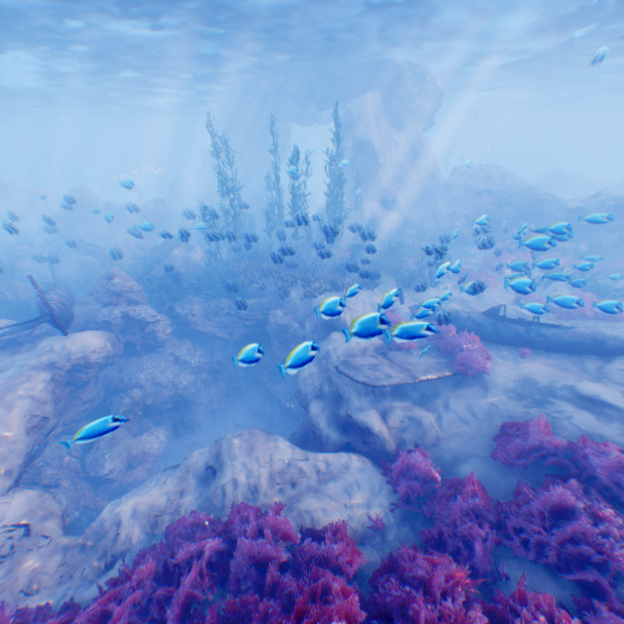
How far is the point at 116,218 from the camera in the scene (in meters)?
26.4

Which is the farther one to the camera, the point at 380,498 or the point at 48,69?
the point at 48,69

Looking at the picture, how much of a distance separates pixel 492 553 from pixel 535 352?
23.1 feet

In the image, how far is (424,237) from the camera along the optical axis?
2089 centimetres

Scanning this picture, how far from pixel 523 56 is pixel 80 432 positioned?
109ft

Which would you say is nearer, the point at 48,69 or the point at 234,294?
the point at 234,294

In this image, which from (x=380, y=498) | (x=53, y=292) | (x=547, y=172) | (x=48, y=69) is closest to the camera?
(x=380, y=498)

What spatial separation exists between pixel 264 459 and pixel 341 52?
25227 mm

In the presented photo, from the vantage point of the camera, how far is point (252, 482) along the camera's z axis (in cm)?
741

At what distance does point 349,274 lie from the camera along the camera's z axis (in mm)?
16609

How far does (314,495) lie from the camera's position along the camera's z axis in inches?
271

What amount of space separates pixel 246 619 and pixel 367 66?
30283 mm

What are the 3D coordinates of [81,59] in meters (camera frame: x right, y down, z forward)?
(-15.71, -17.17, 21.25)

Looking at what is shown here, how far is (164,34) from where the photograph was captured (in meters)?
17.5

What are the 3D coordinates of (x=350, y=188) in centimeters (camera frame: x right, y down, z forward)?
(321, -1028, 2602)

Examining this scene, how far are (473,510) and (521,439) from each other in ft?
6.76

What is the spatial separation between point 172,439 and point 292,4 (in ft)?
67.1

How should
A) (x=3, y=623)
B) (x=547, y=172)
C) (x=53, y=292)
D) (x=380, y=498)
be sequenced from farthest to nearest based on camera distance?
(x=547, y=172) → (x=53, y=292) → (x=380, y=498) → (x=3, y=623)

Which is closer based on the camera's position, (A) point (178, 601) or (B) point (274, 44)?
(A) point (178, 601)

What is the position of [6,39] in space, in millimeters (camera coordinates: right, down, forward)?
(-17221, -15353, 17578)

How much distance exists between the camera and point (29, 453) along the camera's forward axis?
7629 millimetres

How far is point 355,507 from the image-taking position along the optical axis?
651 cm

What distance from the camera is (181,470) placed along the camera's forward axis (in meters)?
8.18
